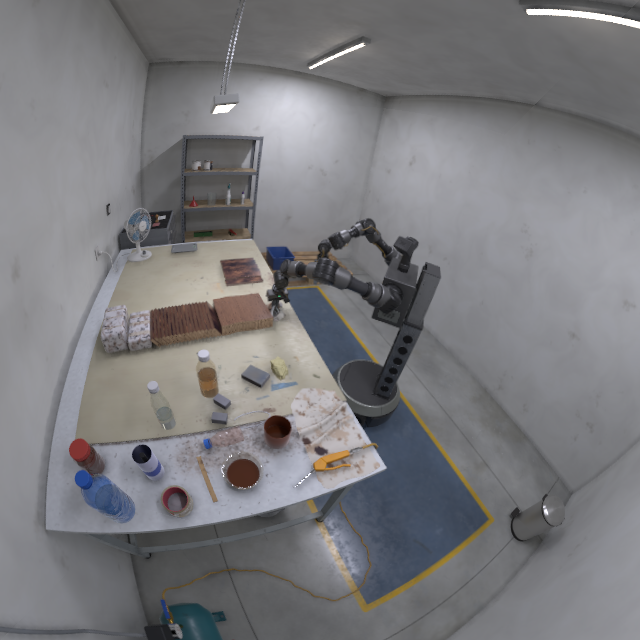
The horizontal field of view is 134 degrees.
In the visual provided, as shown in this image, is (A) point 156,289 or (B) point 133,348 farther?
(A) point 156,289

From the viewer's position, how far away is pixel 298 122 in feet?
9.63

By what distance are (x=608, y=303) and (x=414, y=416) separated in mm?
1885

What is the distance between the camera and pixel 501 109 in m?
1.68

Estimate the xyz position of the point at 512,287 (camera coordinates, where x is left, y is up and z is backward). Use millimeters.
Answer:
(-1783, 301, -2094)

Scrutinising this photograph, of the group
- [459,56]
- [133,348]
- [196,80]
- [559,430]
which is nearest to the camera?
[133,348]

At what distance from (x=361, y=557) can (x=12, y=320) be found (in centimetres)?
199.0

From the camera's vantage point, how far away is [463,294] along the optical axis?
8.686 feet

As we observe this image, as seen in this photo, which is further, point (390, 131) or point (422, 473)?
point (390, 131)

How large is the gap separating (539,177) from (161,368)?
300.4 centimetres

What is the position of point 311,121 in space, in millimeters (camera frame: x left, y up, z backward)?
(113, 2642, -2985)

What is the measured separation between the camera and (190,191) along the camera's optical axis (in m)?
2.96

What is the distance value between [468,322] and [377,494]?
6.507 feet

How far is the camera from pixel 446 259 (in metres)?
2.80

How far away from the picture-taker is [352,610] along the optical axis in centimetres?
86.4

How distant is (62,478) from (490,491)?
2.52 metres

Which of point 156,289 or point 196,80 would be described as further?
point 196,80

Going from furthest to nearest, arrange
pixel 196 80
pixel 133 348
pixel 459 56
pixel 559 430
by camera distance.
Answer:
pixel 196 80, pixel 559 430, pixel 459 56, pixel 133 348

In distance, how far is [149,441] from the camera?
29.90 inches

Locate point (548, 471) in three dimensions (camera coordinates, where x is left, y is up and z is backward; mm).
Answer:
(-2117, -1404, -1630)

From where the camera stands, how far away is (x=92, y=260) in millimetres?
1324

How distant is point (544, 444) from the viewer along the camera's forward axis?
1.77 m

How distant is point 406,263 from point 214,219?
112.85 inches
